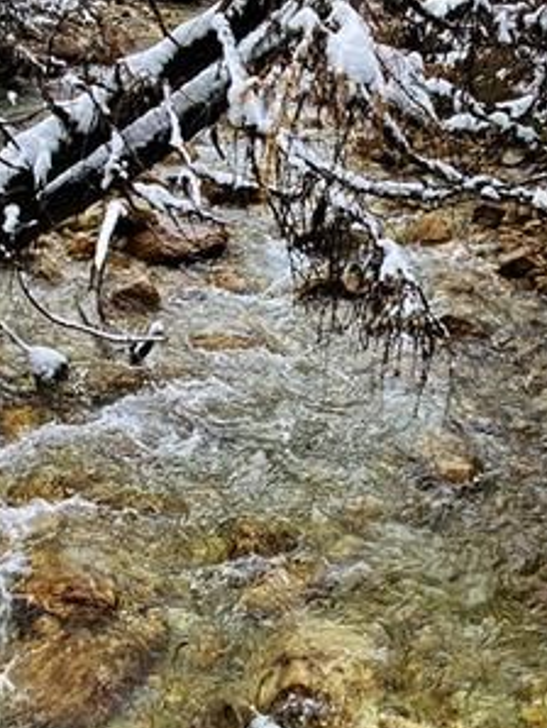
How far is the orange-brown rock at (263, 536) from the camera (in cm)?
433.0
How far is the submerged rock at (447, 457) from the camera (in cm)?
498.8
